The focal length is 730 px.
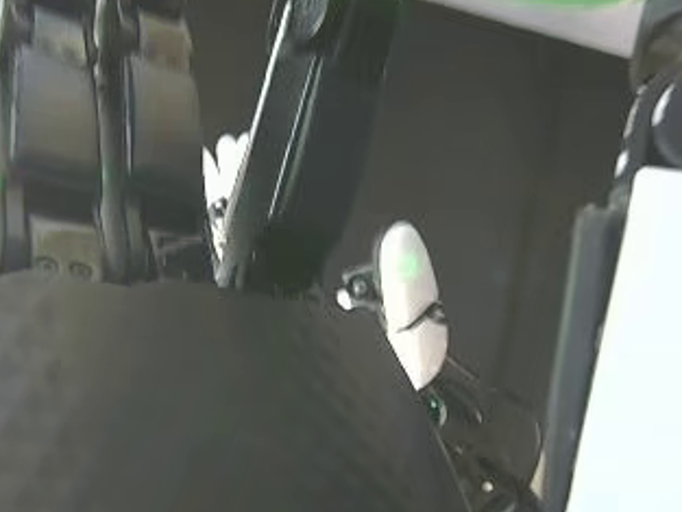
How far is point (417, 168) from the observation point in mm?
898

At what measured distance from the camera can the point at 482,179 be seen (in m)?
0.961

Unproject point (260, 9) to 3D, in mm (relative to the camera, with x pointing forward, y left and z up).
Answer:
(753, 84, 256)

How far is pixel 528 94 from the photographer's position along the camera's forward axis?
0.954 metres

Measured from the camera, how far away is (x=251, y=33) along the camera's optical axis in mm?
757

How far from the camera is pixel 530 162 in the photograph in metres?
0.997

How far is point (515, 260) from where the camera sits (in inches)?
41.01

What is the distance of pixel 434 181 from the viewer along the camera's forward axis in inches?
36.23

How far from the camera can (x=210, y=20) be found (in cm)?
74.3

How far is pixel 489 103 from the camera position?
925mm
